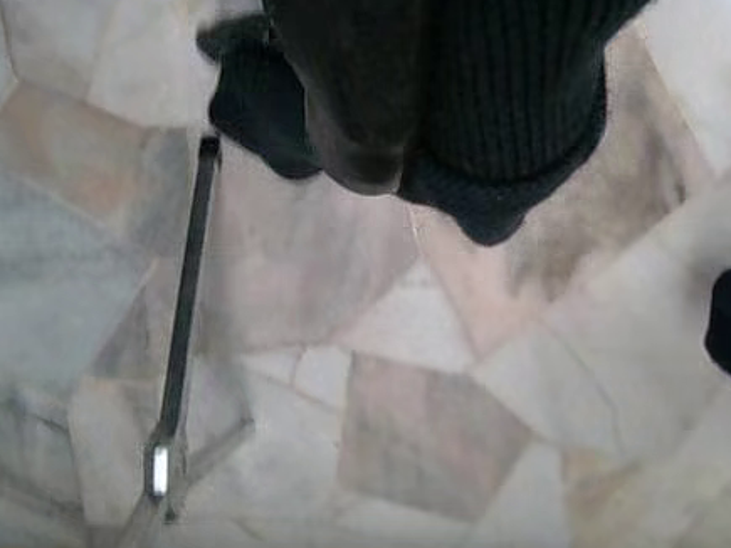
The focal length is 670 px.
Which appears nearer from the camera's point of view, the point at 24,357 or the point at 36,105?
the point at 36,105

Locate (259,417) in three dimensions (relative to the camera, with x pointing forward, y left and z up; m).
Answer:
(0.925, 0.144, -0.195)

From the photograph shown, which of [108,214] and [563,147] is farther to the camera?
[108,214]

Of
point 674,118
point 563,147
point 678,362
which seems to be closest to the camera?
point 563,147

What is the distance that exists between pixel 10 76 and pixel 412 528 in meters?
0.807

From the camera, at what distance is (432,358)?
882 mm

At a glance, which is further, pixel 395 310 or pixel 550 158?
pixel 395 310

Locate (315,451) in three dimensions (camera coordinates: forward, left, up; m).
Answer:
(0.948, 0.070, -0.247)

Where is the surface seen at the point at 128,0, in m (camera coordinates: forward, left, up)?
(0.700, 0.255, 0.294)

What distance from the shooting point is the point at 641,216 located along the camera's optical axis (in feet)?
2.587

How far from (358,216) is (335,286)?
0.099 m

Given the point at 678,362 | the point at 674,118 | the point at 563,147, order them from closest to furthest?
the point at 563,147 → the point at 674,118 → the point at 678,362

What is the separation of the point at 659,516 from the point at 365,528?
43.2 cm

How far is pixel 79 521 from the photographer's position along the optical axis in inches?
40.03

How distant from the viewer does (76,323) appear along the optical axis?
34.50 inches

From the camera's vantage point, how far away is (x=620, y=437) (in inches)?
36.81

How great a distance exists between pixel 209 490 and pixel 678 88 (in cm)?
81.3

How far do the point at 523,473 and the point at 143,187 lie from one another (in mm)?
648

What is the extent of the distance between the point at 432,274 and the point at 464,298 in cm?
5.3

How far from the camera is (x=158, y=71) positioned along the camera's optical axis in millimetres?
732

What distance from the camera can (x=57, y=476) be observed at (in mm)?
984

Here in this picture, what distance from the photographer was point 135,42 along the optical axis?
0.718 m

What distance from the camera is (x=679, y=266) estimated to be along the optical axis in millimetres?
818
